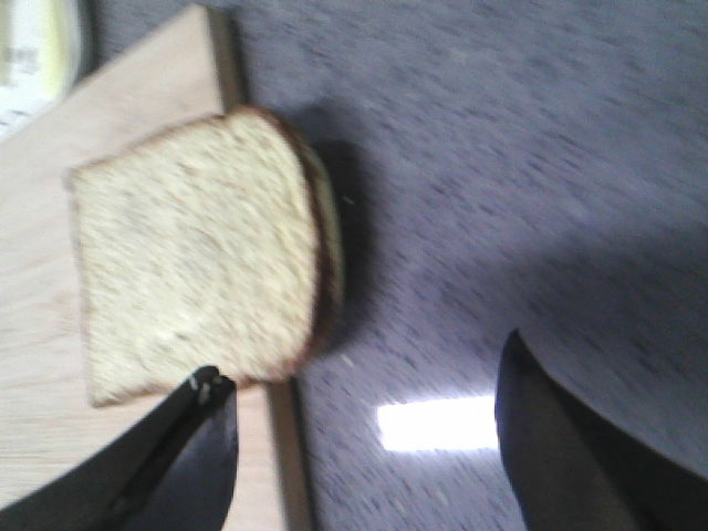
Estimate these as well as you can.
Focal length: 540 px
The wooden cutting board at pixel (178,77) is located 206 mm from the end effector's fingertips.
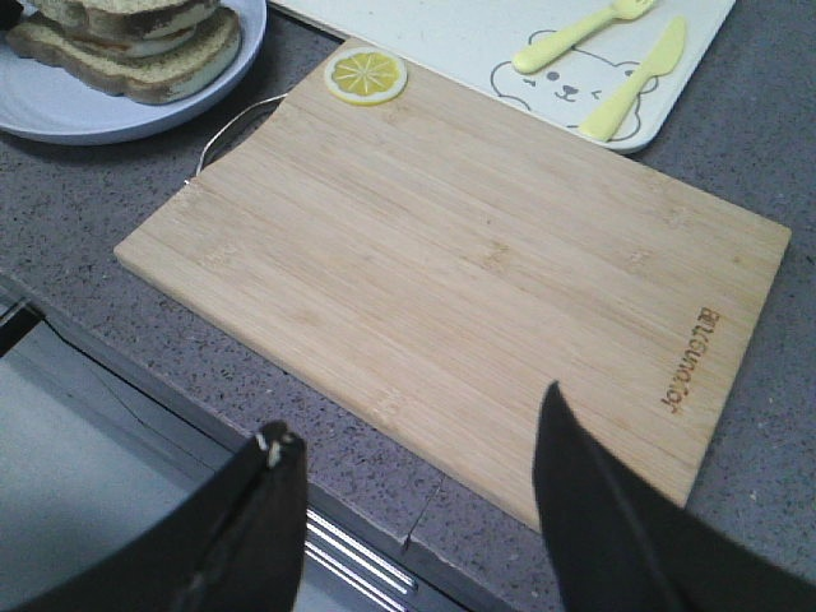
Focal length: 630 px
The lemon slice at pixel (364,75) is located 377 mm from the end effector's fingertips.
